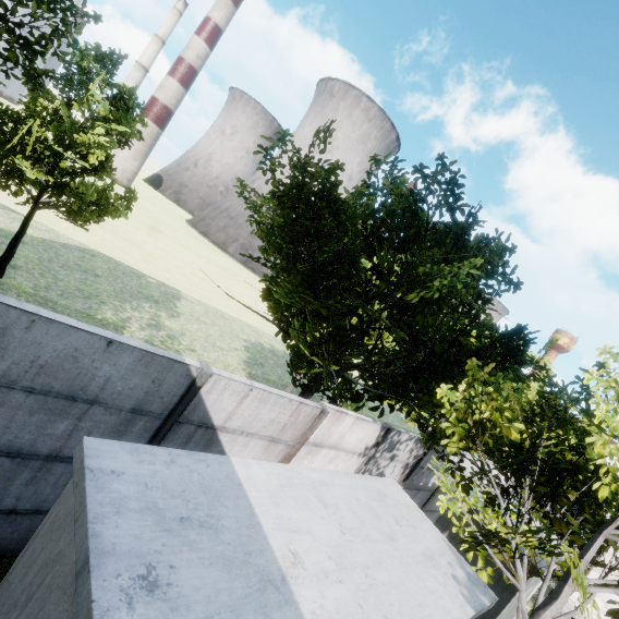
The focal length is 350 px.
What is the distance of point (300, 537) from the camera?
3534 millimetres

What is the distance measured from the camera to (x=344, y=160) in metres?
76.8

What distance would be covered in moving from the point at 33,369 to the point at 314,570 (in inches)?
145

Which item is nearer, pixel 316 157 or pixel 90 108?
pixel 90 108

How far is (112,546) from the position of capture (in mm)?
2319

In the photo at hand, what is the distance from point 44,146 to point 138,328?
22.8 ft

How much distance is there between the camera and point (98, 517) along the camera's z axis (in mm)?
2437

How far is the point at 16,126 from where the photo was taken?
9.63 m

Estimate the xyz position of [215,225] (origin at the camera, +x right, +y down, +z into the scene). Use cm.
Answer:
(-1956, -1760, 7325)

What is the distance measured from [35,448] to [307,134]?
83.3 m

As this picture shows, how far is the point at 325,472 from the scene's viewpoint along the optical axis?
515 cm

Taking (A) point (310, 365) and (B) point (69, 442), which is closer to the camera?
(B) point (69, 442)

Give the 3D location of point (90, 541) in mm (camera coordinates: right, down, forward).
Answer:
(-1413, 1501, 2265)

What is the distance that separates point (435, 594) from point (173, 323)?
1590 centimetres

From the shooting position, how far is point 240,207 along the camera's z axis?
2942 inches

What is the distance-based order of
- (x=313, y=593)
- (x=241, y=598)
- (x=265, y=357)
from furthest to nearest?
1. (x=265, y=357)
2. (x=313, y=593)
3. (x=241, y=598)

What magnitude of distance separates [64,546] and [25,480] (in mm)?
2695

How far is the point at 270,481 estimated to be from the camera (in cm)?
409

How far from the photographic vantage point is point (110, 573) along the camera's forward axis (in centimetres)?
216

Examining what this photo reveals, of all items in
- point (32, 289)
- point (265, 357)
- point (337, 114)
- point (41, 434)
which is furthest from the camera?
point (337, 114)

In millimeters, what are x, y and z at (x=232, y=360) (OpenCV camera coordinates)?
(-3939, 2610, 18006)

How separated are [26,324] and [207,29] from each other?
230 feet

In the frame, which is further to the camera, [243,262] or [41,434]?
[243,262]
